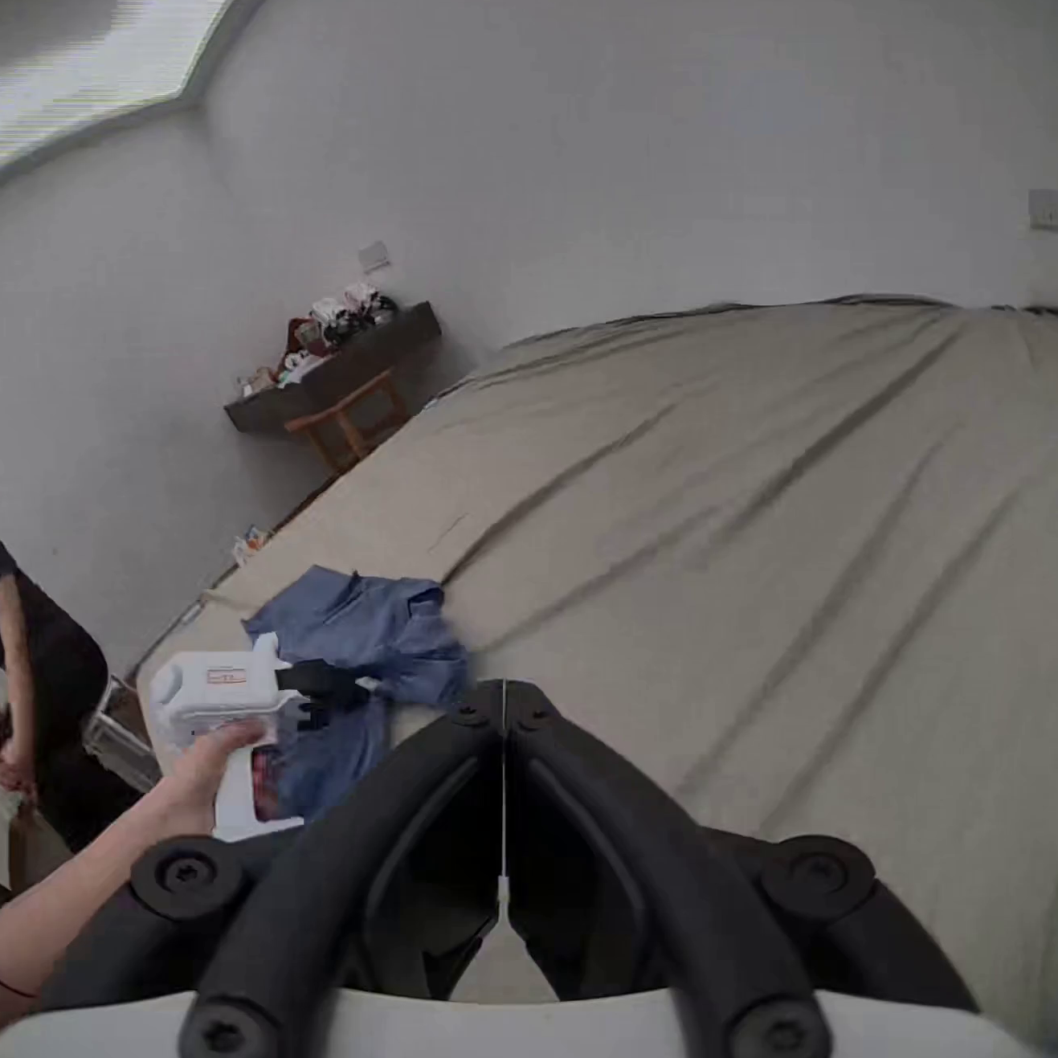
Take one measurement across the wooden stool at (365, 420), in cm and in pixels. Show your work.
Physical size ~ 37.3 cm
Edge pixels: (315, 447), (402, 401)
Size in the image = sqrt((402 - 315)**2 + (447 - 401)**2) = 98 px
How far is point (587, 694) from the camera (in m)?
0.382
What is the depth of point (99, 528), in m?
1.481
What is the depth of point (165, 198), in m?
1.463
